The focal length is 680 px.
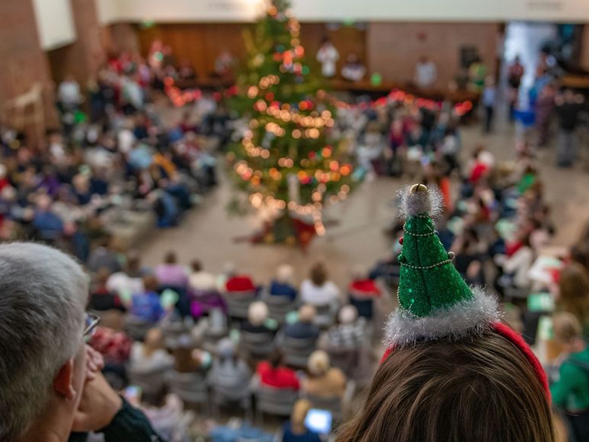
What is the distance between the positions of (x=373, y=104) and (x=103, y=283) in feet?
36.4

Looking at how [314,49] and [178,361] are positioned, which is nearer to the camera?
[178,361]

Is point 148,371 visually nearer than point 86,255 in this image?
Yes

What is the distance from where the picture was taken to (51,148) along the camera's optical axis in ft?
43.3

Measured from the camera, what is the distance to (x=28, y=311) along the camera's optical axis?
4.38 ft

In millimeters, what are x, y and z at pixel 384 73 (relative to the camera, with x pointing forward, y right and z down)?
(18993, 2532, -4128)

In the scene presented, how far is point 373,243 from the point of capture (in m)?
10.5

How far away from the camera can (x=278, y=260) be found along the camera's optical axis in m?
10.1

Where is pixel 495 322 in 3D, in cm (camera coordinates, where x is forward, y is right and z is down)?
(116, 35, 18)

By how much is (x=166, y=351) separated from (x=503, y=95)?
49.2ft

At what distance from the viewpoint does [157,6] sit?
17.8 m

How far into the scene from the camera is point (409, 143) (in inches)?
540

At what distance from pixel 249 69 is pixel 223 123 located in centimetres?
617

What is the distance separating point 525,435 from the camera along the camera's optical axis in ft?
3.42

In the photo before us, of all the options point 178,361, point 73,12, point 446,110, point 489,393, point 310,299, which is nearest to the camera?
point 489,393

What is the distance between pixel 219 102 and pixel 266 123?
8636 millimetres

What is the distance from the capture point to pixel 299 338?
6.48 metres

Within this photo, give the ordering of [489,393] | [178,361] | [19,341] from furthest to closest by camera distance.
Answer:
1. [178,361]
2. [19,341]
3. [489,393]

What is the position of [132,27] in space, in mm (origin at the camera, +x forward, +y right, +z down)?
(20114, -4704, -5624)

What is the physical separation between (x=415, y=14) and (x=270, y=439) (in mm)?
12383

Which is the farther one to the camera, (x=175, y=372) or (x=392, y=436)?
(x=175, y=372)

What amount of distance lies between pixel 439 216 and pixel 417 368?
10.6 inches

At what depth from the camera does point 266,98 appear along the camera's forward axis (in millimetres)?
9382
